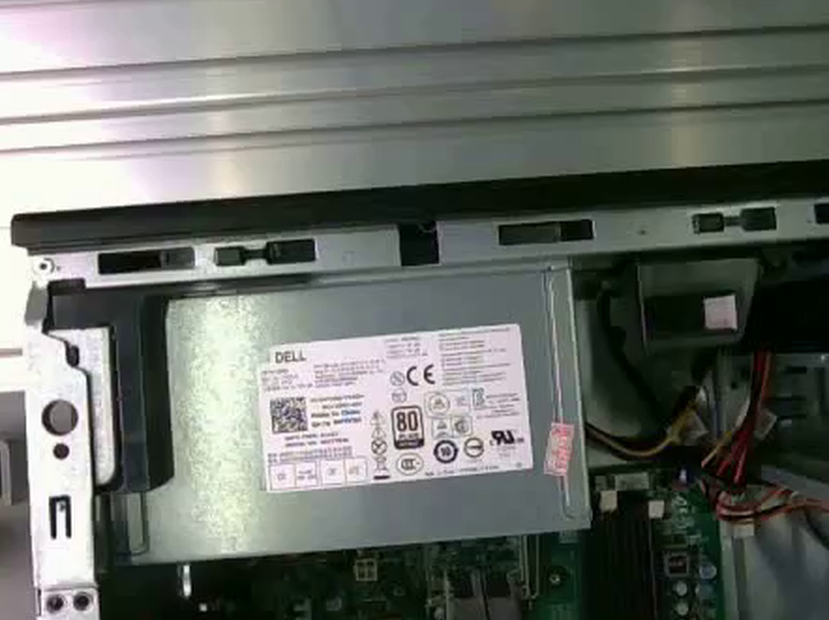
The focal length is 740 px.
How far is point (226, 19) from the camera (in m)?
0.378
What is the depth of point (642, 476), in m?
0.354
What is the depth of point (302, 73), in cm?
37.8
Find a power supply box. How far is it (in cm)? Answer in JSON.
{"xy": [366, 413], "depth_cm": 21.5}
